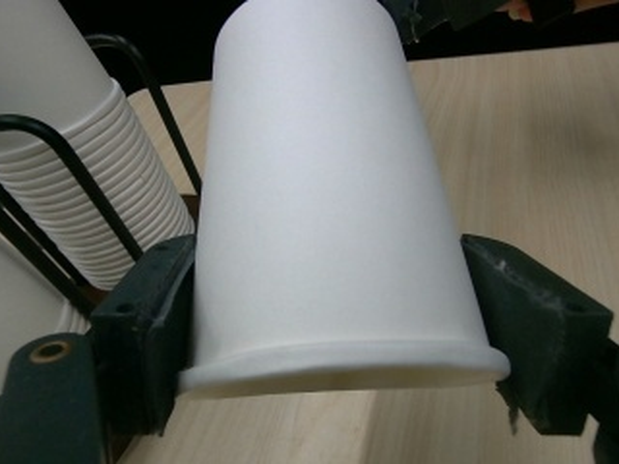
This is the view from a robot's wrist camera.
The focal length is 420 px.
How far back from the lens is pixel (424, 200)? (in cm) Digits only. 7.3
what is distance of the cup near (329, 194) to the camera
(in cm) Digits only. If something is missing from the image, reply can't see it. 6.6
